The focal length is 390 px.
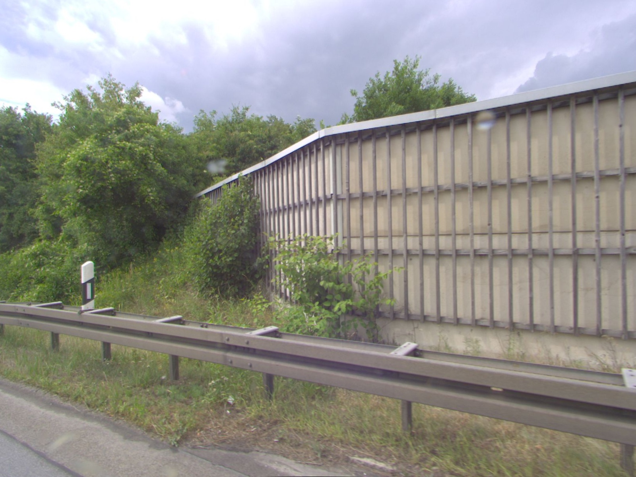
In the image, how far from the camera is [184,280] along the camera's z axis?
9.44 m

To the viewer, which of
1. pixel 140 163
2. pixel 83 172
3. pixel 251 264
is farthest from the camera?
pixel 140 163

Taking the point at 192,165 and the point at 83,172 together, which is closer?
the point at 83,172

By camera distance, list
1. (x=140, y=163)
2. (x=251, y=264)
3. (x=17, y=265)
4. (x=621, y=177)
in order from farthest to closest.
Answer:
1. (x=17, y=265)
2. (x=140, y=163)
3. (x=251, y=264)
4. (x=621, y=177)

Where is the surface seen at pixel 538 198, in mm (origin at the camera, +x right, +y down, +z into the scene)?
(2419, -418, 4349)

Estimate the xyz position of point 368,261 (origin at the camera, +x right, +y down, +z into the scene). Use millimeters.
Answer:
(649, 288, 5063)

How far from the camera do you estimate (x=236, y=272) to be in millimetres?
7622

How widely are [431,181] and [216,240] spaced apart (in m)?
4.45

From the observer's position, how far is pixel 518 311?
14.6 ft

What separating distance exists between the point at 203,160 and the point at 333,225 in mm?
9989

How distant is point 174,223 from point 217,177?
7.01ft

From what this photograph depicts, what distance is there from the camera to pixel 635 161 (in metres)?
3.91

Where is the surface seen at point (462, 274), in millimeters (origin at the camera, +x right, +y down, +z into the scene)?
(1738, 423, 4727)

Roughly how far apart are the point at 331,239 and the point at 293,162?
1.61m

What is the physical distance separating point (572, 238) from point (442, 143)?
1.75m

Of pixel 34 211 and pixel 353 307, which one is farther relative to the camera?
pixel 34 211

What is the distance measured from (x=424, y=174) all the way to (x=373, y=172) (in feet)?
2.16

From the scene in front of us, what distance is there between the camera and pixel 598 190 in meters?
3.99

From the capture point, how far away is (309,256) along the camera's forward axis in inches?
218

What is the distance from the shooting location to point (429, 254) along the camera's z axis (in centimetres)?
488

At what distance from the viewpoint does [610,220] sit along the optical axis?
4023 mm

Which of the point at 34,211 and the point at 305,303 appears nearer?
the point at 305,303

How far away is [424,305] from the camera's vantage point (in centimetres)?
489
